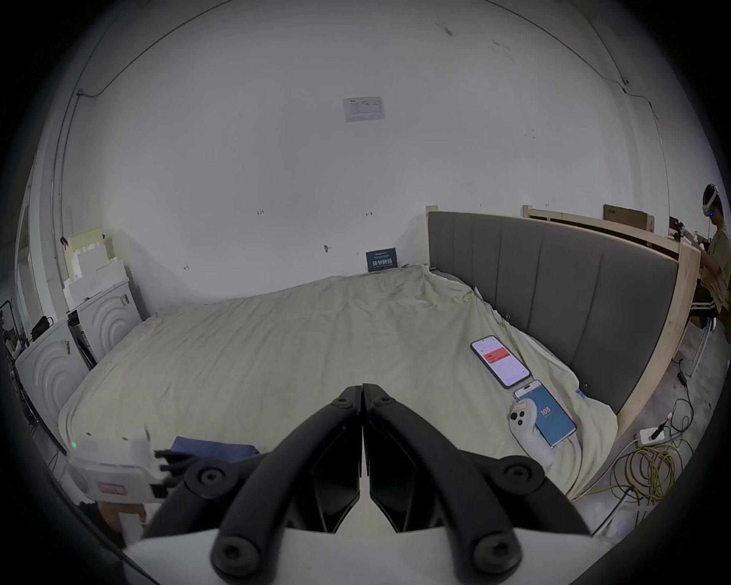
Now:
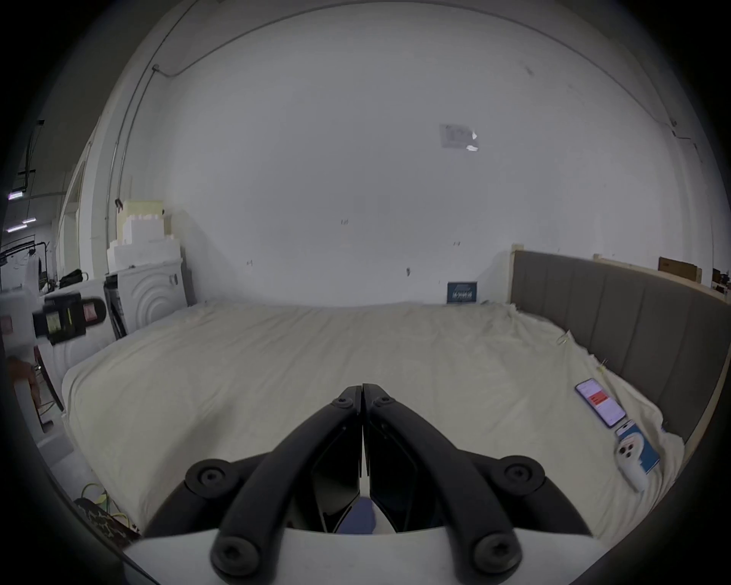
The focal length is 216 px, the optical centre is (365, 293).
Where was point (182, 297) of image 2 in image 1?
[135, 314]
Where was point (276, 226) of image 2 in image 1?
[202, 228]
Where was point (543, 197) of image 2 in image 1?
[458, 156]
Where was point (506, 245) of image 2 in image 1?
[420, 208]
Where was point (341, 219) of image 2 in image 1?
[257, 210]
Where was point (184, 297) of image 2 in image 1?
[137, 313]
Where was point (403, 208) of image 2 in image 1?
[312, 190]
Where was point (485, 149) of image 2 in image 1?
[396, 117]
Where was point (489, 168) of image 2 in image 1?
[397, 136]
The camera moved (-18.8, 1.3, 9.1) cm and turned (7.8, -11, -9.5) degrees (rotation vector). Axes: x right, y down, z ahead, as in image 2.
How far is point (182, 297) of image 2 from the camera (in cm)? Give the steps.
Same point in image 1: (135, 314)
Lens distortion: too large to triangulate
Depth by eye: about 119.8 cm
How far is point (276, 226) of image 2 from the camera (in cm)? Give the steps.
Same point in image 1: (202, 228)
Lens distortion: too large to triangulate
Depth by eye: about 117.5 cm
